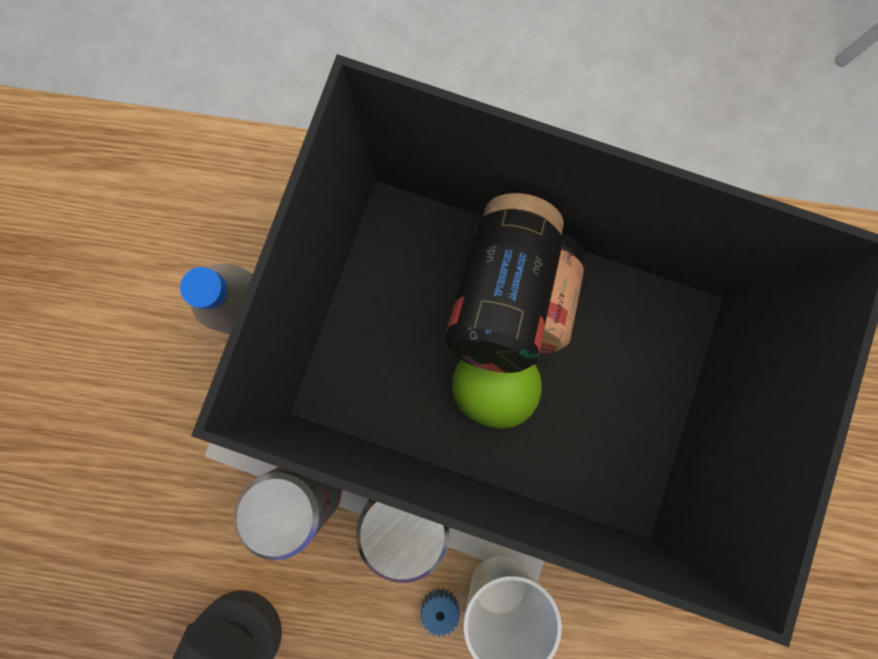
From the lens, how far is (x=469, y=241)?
593mm

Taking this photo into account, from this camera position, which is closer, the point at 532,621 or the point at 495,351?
the point at 495,351

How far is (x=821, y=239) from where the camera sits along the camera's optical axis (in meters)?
0.393

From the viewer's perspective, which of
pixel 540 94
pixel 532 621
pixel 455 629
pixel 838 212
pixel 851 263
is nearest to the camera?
pixel 851 263

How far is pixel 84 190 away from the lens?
1.968ft

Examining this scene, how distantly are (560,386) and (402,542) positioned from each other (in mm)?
220

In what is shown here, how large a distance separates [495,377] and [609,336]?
152mm

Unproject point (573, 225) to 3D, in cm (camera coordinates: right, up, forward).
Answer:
(12.1, 9.4, 52.9)

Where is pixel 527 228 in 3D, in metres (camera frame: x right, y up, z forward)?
(0.067, 0.076, 0.442)

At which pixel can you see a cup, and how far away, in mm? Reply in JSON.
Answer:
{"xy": [510, 613], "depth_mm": 552}

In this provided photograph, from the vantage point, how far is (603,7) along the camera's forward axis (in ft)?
4.165

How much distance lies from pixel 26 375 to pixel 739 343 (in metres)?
0.679

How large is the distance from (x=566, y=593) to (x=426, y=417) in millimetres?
215

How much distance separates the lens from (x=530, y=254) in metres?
0.435

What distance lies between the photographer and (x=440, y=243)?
1.943ft

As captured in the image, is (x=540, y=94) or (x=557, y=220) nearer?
(x=557, y=220)

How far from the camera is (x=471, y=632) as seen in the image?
1.583 feet

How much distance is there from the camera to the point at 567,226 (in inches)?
21.19
